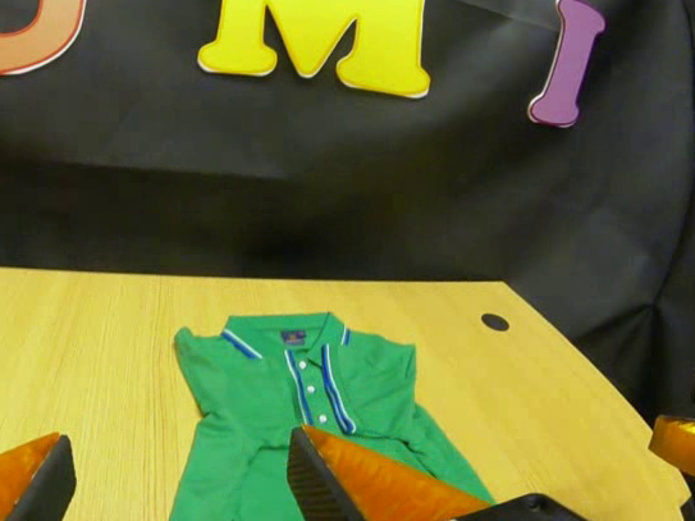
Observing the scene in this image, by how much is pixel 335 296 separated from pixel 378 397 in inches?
7.70

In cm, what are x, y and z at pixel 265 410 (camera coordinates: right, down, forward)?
(-6.1, 14.3, 31.9)

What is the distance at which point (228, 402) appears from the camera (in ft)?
1.02

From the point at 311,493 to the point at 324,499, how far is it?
12 mm

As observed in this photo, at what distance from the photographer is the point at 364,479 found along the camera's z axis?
109 millimetres

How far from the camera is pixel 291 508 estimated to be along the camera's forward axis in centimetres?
25.0

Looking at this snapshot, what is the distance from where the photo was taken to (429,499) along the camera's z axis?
98 mm

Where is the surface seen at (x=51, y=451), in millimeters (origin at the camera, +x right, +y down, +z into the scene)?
(-86, 72, 91)

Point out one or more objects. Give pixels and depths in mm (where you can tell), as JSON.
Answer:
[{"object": "green polo shirt", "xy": [265, 501], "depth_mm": 249}, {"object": "black cloth wall", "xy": [175, 155]}]

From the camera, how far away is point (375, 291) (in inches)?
23.05

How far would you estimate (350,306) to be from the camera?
1.722 feet

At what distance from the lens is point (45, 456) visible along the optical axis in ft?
0.28

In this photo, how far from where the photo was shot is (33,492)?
2.69 inches

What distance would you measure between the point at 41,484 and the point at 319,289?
1.532ft
